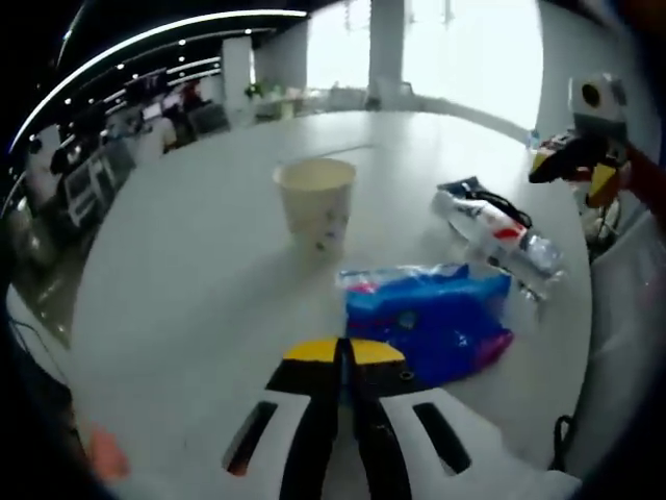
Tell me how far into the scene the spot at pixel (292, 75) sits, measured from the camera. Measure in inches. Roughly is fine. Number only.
147
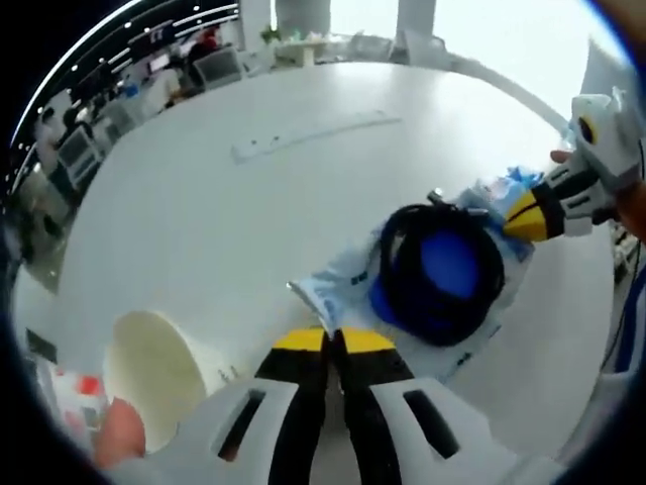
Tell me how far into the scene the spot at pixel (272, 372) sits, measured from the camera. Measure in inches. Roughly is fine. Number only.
3
